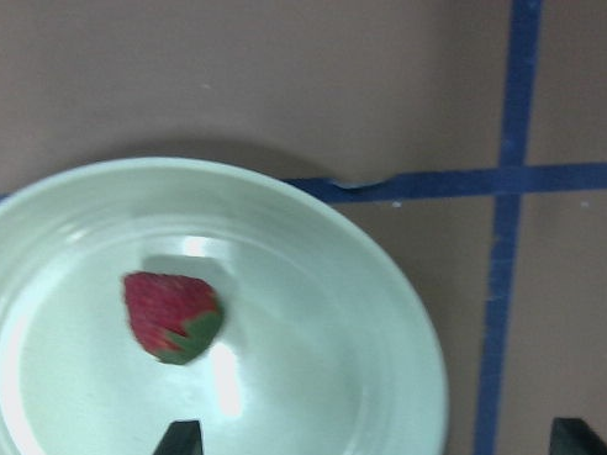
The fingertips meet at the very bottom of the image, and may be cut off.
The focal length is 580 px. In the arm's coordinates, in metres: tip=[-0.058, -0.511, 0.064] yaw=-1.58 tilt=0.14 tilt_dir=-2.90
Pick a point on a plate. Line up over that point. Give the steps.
Plate: pixel (316, 393)
Spot straight below the gripper: (361, 343)
Offset right in the image ≈ -0.018 m
Offset up in the image ≈ -0.023 m
Image right, in the arm's axes = (cos(yaw), sin(yaw)) = (cos(-1.58), sin(-1.58)) = (-0.009, -1.000)
Image up, in the arm's axes = (-sin(yaw), cos(yaw)) = (1.000, -0.009)
Move = offset right × image right + offset up × image up = -0.018 × (-0.009, -1.000) + (-0.023) × (1.000, -0.009) = (-0.023, 0.018) m
Target = tip + move = (-0.058, -0.511) + (-0.023, 0.018) = (-0.081, -0.493) m
Distance to move = √((-0.023)² + 0.018²) = 0.029 m
Already lined up (within 0.02 m)? 0.029 ≥ 0.02, so no
